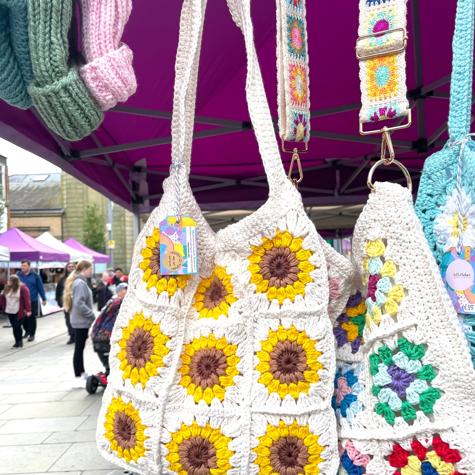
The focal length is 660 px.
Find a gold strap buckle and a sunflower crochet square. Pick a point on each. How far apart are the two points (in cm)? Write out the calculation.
Gold strap buckle: at (383, 53), depth: about 87.7 cm
Sunflower crochet square: at (291, 361), depth: about 83.2 cm
Gap in the image plane: about 41.8 cm
Depth gap = 87.7 - 83.2 = 4.5 cm
Distance = sqrt(gap in the image plane^2 + depth gap^2) = sqrt(41.8^2 + 4.5^2) = 42.0 cm
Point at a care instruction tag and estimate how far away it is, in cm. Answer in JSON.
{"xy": [178, 246], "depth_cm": 83.9}
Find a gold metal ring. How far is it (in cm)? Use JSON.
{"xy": [387, 163], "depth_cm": 85.9}
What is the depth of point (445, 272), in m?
0.820
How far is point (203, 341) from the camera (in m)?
0.854
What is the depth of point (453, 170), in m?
0.821
